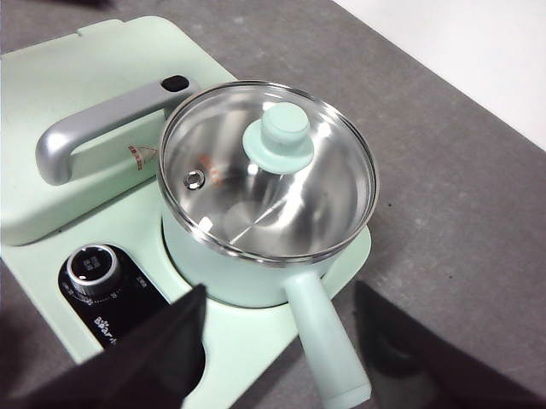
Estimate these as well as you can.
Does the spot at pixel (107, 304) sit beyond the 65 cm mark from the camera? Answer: No.
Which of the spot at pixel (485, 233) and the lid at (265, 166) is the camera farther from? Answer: The spot at pixel (485, 233).
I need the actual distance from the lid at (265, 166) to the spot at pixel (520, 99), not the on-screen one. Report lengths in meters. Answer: Approximately 0.513 m.
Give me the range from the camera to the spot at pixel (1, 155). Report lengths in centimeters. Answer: Approximately 29.0 cm.
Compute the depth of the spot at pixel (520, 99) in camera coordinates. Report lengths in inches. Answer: Approximately 22.8 in.
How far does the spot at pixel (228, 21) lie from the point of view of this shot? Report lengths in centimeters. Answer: Approximately 60.3 cm.
